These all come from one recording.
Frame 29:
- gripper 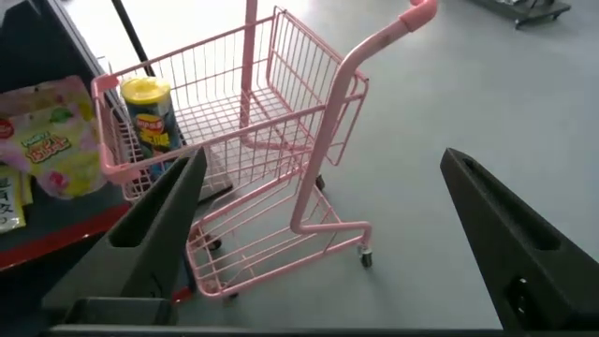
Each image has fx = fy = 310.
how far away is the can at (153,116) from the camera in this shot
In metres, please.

0.466 meters

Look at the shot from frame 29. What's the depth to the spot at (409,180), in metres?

1.372 meters

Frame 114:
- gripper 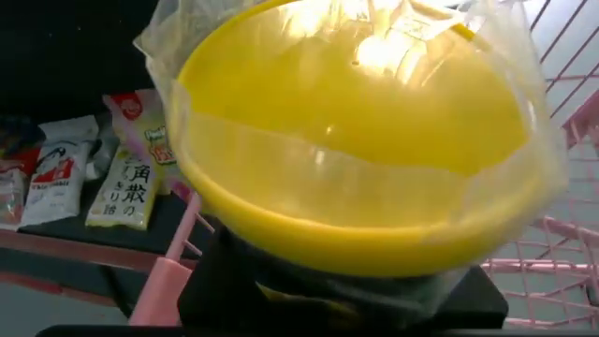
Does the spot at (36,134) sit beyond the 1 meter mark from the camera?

No

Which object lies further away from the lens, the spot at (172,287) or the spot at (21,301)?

The spot at (21,301)

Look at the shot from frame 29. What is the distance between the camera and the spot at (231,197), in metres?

1.352 meters

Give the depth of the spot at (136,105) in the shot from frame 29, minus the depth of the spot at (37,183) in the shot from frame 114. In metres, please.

-0.126 meters

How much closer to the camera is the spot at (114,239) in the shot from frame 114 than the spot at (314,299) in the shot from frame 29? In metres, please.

0.549 meters

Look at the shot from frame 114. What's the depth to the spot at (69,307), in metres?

0.977 meters

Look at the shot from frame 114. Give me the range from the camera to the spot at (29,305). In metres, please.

1.030 meters

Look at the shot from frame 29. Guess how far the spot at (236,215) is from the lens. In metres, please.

1.216 meters

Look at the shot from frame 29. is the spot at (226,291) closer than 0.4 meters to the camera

No

